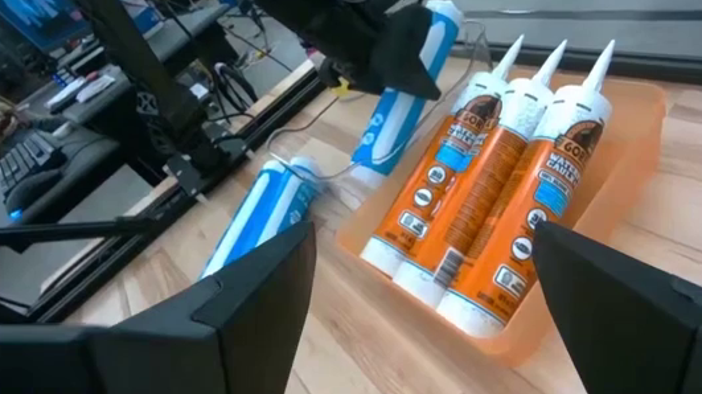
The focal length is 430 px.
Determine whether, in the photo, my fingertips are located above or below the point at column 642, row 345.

above

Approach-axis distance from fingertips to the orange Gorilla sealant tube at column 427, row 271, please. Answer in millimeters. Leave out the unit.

185

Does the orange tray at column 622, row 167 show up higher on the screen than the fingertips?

yes

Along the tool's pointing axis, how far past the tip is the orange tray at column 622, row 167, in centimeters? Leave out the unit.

18.7

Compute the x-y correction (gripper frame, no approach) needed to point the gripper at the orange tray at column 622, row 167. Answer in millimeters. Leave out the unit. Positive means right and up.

[161, -58]

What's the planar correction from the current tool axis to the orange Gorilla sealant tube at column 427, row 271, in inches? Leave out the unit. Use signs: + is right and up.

[1.0, -5.7]

